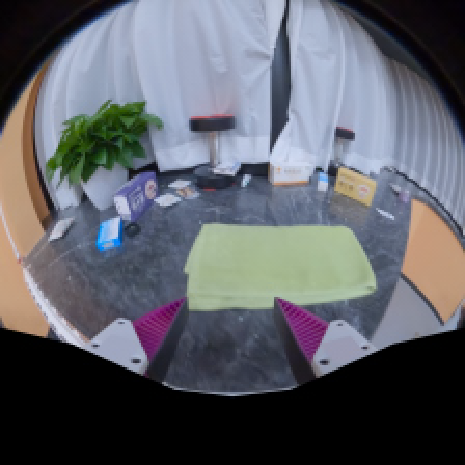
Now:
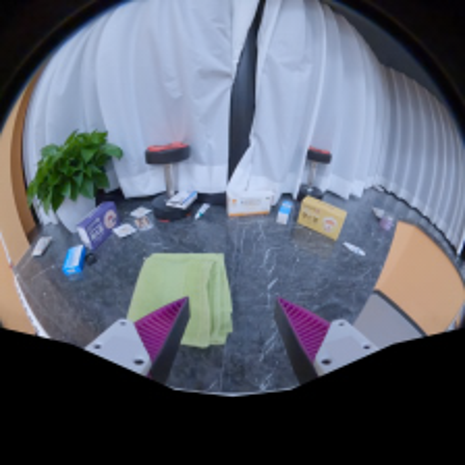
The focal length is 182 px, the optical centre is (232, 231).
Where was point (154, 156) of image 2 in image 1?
[203, 123]
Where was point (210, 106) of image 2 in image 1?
[254, 82]
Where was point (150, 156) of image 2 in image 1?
[198, 123]
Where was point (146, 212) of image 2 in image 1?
[187, 184]
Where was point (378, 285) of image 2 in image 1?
[408, 246]
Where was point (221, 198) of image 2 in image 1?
[262, 169]
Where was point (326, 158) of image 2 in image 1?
[352, 136]
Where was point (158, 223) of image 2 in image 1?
[204, 191]
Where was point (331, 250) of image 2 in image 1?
[367, 214]
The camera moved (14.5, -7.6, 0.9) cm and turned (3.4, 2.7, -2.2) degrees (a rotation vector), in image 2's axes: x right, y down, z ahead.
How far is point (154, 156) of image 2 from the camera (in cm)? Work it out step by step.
Match in image 1: (203, 123)
Lens distortion: too large to triangulate
Estimated depth ~ 51.0 cm
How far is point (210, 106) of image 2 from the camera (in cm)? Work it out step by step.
Match in image 1: (254, 82)
Lens distortion: too large to triangulate
Estimated depth ~ 48.9 cm
